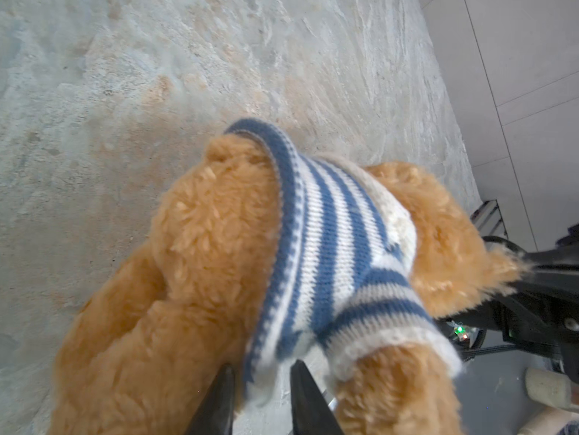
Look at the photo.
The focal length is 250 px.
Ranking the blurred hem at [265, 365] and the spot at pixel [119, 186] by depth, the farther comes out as the spot at pixel [119, 186].
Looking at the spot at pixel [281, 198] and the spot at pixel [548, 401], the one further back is the spot at pixel [548, 401].
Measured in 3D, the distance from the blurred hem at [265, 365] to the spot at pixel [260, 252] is three centimetres.
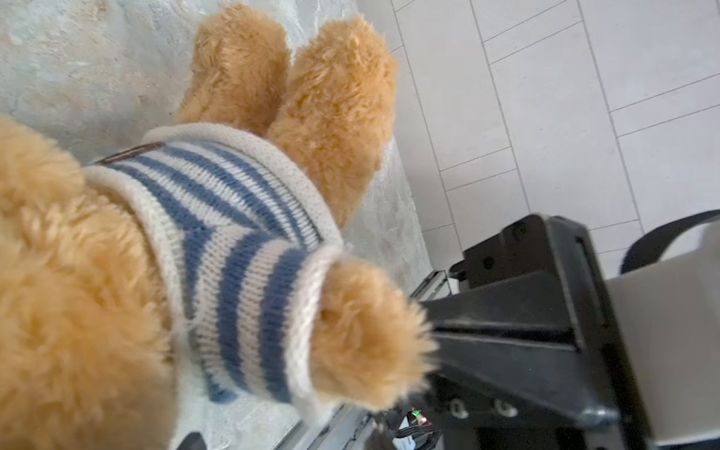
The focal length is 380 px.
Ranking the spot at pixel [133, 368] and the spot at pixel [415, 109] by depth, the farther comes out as the spot at pixel [415, 109].
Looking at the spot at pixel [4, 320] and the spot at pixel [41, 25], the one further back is the spot at pixel [41, 25].
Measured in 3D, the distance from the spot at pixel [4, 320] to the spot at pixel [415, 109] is seventy-six centimetres.
